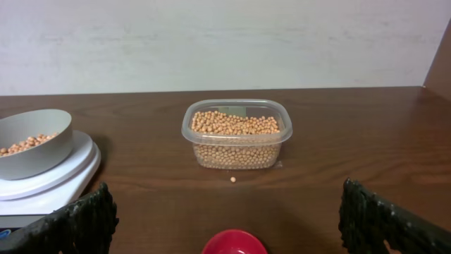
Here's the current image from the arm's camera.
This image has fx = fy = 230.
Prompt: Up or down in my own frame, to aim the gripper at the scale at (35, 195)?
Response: down

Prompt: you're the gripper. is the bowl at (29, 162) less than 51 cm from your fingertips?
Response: yep

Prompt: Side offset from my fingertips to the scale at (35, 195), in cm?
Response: 23.8 cm to the left

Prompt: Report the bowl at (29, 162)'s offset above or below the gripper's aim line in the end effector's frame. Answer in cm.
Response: 8.1 cm down

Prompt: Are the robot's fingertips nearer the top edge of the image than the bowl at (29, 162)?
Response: nope

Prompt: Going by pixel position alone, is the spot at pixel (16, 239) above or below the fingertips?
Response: below

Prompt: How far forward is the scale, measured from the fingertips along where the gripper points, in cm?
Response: 15.0 cm

